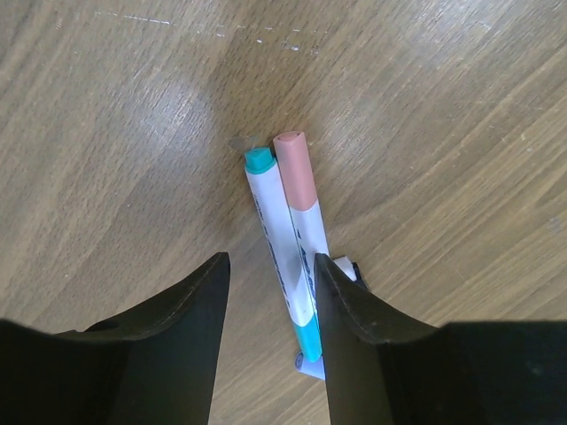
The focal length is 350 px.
(1) Teleop here, how wide is the blue cap located at (260, 159) so I can set the jaws? Answer in a sentence.
Solution: The real-world width of the blue cap located at (260, 159) is close to 0.011 meters.
